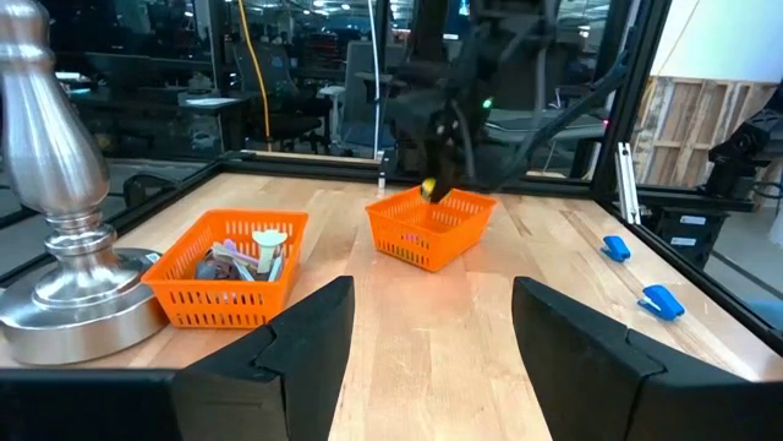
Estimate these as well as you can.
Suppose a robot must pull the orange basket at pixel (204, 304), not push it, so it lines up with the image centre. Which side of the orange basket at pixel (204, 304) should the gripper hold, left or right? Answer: right
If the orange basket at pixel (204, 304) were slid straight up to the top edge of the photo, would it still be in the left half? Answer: yes
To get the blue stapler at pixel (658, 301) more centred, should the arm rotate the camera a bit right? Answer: yes
